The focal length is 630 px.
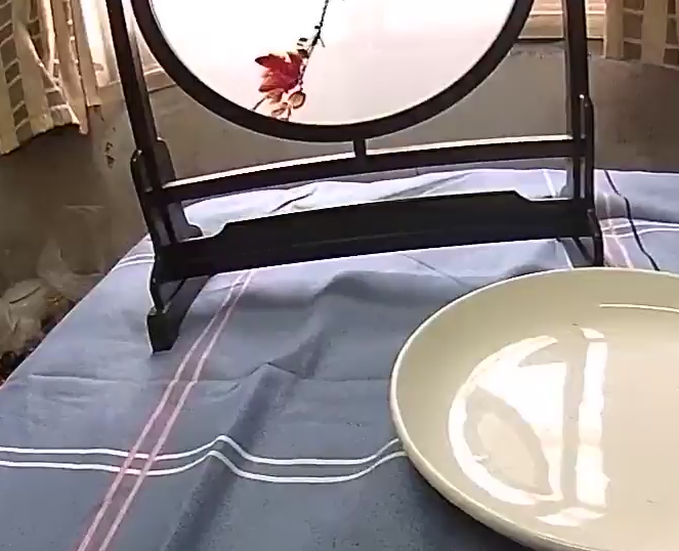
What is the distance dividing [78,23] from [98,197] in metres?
0.39

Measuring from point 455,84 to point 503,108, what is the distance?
718mm

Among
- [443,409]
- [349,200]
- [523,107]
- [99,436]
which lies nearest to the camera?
[443,409]

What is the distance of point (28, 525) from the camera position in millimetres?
305

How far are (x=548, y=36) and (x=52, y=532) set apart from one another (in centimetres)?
108.0

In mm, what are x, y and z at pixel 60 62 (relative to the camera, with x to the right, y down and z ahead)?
(-570, -452, 1153)

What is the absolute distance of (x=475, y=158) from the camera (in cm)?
46.8

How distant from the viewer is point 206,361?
0.44m

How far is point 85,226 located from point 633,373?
4.096 feet

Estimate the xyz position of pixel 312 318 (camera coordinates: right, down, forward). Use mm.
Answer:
(-20, 31, 461)

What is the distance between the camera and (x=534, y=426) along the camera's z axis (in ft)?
1.01

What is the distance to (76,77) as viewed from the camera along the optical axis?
3.897 feet

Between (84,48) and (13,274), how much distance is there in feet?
1.90

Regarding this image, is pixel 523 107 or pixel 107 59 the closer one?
pixel 523 107

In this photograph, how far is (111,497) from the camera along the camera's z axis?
1.051ft

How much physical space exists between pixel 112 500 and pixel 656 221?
20.28 inches

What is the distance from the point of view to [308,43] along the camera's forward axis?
0.45 meters

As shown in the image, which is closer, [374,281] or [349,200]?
[374,281]

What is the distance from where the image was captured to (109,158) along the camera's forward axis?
129.3cm

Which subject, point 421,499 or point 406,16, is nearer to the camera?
point 421,499

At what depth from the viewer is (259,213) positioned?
27.12 inches

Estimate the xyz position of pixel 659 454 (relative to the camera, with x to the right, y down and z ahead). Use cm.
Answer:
(15.7, 8.4, 27.2)

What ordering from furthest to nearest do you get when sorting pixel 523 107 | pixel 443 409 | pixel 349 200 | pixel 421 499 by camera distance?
pixel 523 107 > pixel 349 200 > pixel 443 409 > pixel 421 499
